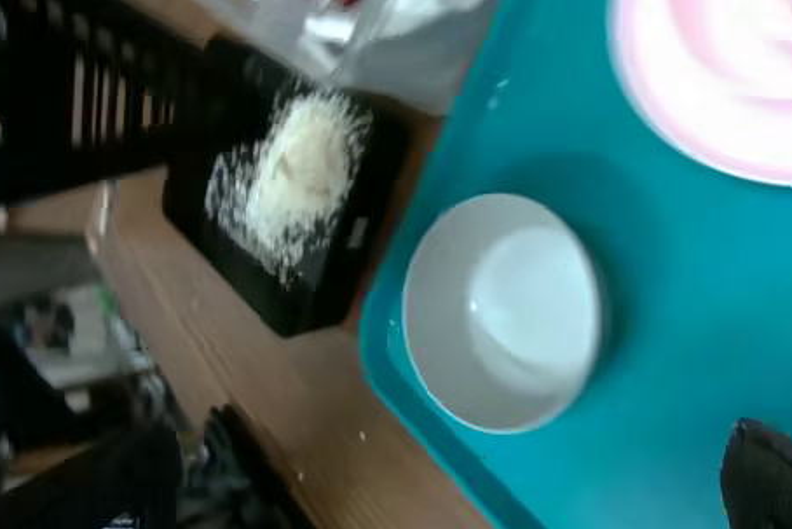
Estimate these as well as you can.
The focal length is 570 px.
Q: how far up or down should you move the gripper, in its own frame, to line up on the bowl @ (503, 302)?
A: Down by 10.1 centimeters
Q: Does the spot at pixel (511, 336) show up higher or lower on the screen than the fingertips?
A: Higher
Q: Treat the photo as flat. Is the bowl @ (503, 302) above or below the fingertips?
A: Above
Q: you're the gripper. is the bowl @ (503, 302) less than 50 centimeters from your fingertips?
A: Yes
